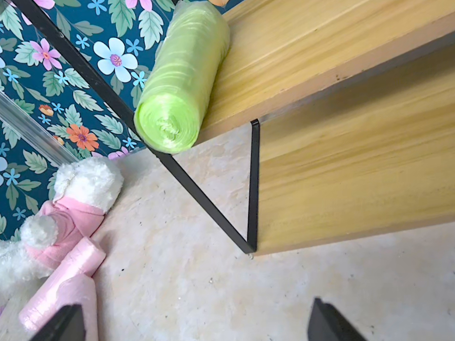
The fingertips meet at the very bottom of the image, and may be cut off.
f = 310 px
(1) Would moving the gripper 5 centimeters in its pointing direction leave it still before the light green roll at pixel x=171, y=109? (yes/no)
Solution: Yes.
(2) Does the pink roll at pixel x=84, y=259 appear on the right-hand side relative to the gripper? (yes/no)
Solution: No.
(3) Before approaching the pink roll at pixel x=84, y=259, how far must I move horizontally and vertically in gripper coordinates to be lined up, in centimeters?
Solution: 16.3 centimeters left, then 28.1 centimeters down.
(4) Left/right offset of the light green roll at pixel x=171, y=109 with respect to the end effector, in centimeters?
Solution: 1.2 centimeters left.
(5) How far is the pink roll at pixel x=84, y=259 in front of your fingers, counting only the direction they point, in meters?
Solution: 0.296 meters.
